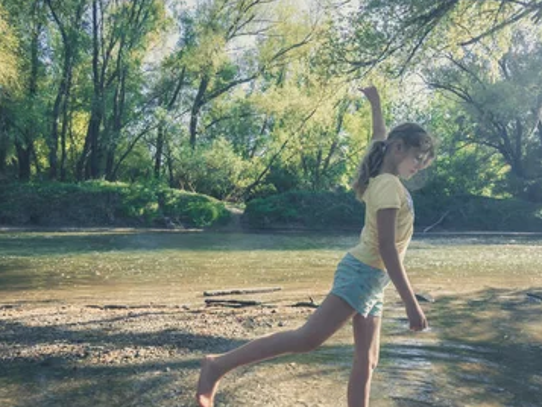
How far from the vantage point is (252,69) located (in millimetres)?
35066

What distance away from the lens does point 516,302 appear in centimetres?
802

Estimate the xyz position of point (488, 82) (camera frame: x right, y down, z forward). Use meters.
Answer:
(13.51, -7.53, 31.29)

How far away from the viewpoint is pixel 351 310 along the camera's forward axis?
2.86 meters

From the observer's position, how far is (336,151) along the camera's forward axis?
42517 mm

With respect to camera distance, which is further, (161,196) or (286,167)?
(286,167)

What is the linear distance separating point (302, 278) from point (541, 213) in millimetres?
26910

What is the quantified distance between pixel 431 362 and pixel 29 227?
25.6 m

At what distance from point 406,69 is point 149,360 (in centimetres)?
835

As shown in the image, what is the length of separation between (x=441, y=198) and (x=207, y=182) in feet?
48.5

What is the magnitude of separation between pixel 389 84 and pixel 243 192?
2419 centimetres

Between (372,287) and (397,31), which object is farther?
(397,31)

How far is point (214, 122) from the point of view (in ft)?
117

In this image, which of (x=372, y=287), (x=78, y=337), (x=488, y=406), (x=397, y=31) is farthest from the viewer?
(x=397, y=31)

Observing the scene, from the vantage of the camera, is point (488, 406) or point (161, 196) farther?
point (161, 196)

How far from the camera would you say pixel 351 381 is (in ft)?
9.68

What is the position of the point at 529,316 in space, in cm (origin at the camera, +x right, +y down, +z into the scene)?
(364, 160, 689)

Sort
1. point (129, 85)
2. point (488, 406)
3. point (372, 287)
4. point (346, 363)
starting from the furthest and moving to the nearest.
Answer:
point (129, 85)
point (346, 363)
point (488, 406)
point (372, 287)

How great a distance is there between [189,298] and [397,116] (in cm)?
3642

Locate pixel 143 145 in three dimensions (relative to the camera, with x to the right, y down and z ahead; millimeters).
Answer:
(-8523, -3927, 37220)

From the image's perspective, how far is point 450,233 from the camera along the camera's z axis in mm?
28876

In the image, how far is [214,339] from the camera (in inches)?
225

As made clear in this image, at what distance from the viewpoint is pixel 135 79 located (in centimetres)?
3375
